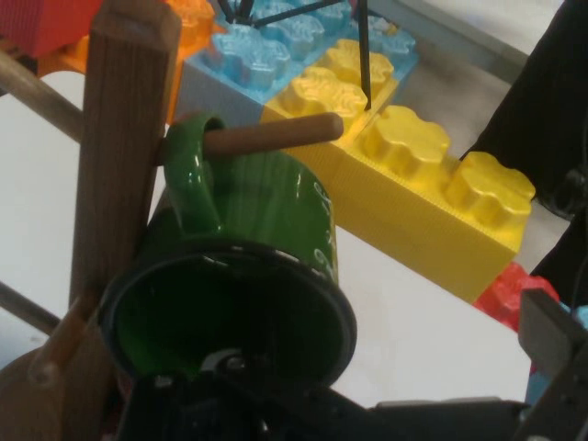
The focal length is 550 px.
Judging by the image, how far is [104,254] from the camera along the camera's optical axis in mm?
207

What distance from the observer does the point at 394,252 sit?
88.0 centimetres

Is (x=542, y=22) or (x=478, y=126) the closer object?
(x=542, y=22)

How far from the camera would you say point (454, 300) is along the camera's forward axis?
0.55 metres

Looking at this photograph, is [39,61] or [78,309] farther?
[39,61]

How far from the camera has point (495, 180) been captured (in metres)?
0.84

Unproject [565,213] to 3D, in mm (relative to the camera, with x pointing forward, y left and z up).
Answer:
(1747, -842, 19)

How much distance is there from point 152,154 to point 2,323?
0.934 ft

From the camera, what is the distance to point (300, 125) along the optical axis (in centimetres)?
17.6

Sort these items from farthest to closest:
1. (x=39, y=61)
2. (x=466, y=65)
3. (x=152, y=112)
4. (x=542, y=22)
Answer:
(x=466, y=65), (x=542, y=22), (x=39, y=61), (x=152, y=112)

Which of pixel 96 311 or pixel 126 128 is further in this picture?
pixel 96 311

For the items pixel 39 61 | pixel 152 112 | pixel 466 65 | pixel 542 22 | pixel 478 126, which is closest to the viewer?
pixel 152 112

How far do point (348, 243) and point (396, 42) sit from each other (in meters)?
0.67

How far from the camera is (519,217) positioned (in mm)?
809

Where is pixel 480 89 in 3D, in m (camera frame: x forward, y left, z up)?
(2.217, -0.732, 0.516)

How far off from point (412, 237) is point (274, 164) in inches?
26.26

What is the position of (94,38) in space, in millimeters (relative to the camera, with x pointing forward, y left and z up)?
(153, 55, 50)

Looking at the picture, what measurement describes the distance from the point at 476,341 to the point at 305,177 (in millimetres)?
364

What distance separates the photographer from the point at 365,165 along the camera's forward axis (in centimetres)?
83.2

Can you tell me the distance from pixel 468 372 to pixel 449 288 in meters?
0.39

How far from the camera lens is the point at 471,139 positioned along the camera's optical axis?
6.332 ft

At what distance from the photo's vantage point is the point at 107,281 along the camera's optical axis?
0.716 ft

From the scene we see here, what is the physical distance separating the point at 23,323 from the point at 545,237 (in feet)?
5.16
